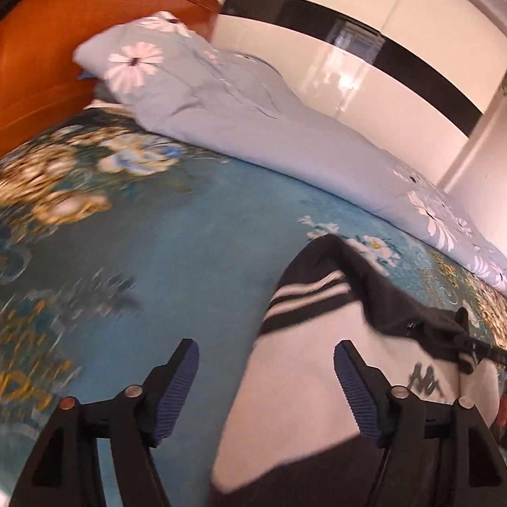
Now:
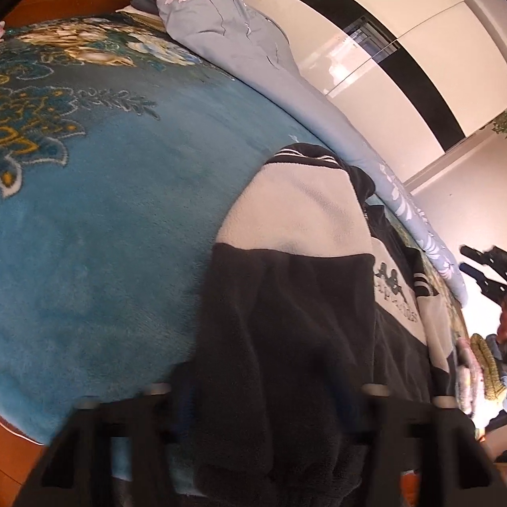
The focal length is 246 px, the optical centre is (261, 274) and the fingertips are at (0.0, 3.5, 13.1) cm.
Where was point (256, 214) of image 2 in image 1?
[246, 433]
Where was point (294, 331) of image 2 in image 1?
out of view
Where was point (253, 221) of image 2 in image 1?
[242, 447]
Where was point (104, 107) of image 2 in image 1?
[87, 314]
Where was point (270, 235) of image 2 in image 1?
[262, 462]
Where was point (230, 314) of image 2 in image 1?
out of view
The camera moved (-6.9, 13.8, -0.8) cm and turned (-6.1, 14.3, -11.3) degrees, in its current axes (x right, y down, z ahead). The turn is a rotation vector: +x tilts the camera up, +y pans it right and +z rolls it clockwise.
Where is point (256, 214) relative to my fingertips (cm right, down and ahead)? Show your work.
In image 1: (246, 433)
Lens distortion: too large to triangulate
Depth by eye ≈ 17.1 cm
Right of the camera = (x - centre x) * depth / focal length = (256 - 261) * 17.1 / 246 = -0.3 cm
Down from the camera = (y - centre y) * depth / focal length = (214 - 274) * 17.1 / 246 = -4.2 cm
Offset = (right, down, depth) - fingertips = (-0.3, -4.2, 17.1) - (0.0, 3.5, 13.1) = (-0.3, -7.7, 4.0) cm
If I closed now, would that point be between the fingertips? no
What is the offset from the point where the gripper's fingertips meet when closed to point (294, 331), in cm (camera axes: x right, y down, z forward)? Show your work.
In image 1: out of view, so can't triangulate
Depth by eye ≈ 12.7 cm
Right of the camera = (x - centre x) * depth / focal length = (294 - 261) * 12.7 / 246 = 1.7 cm
Down from the camera = (y - centre y) * depth / focal length = (331 - 274) * 12.7 / 246 = 2.9 cm
Offset = (right, down, depth) - fingertips = (1.7, 2.9, 12.7) - (0.0, 3.5, 13.1) = (1.7, -0.6, -0.4) cm
If I closed now, would that point be between the fingertips? yes
